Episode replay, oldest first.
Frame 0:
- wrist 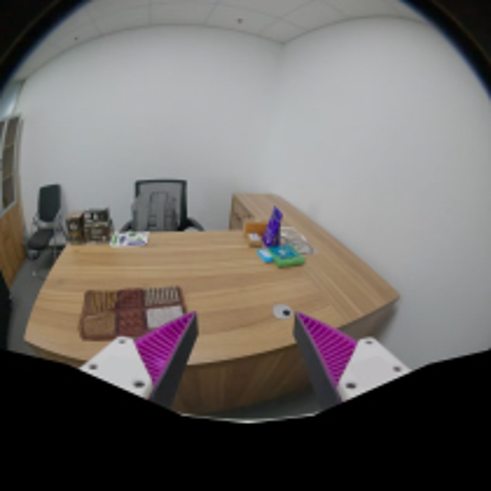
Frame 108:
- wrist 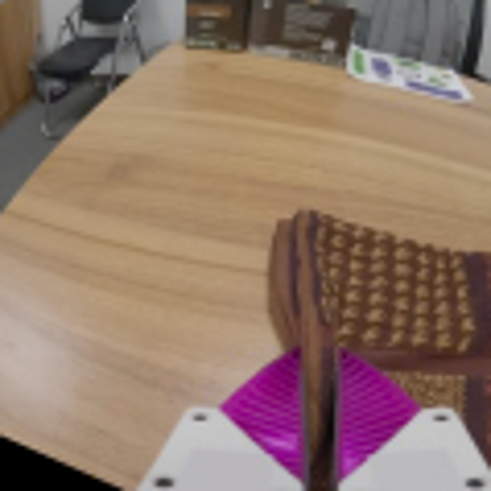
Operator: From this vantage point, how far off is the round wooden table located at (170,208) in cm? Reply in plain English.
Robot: From where the picture was taken, the round wooden table located at (170,208) is about 27.9 centimetres away.
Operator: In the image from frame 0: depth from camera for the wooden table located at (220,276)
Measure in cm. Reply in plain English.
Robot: Measured from the camera, the wooden table located at (220,276) is 77.0 centimetres away.
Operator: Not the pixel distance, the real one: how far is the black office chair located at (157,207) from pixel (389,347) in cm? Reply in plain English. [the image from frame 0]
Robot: Going straight from the black office chair located at (157,207) to pixel (389,347) covers 177.2 centimetres.
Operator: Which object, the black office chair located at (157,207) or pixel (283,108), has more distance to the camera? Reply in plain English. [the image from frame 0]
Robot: For the black office chair located at (157,207) versus pixel (283,108), the deeper object is pixel (283,108).
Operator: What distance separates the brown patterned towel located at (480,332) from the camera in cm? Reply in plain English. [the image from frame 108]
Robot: The estimated depth of the brown patterned towel located at (480,332) from the camera is 19.0 centimetres.
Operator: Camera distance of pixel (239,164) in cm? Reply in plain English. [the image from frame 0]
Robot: The depth of pixel (239,164) is 204.1 centimetres.
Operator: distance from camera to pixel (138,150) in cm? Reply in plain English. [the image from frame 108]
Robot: The z-distance from the camera to pixel (138,150) is 32.6 centimetres.
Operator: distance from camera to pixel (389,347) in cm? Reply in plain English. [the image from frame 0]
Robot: Pixel (389,347) lies at roughly 88.2 centimetres from the camera.
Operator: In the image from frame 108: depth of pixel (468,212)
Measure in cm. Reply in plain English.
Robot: Seen from the camera, pixel (468,212) lies at a depth of 27.9 centimetres.
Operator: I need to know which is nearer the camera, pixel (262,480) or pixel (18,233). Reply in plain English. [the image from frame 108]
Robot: The nearer to the camera, of pixel (262,480) and pixel (18,233), is pixel (262,480).
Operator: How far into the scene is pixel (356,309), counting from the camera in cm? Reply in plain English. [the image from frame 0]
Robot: Pixel (356,309) has a depth from the camera of 69.1 centimetres.
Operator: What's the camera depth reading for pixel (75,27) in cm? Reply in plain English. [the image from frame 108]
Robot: The scene depth at pixel (75,27) is 153.2 centimetres.
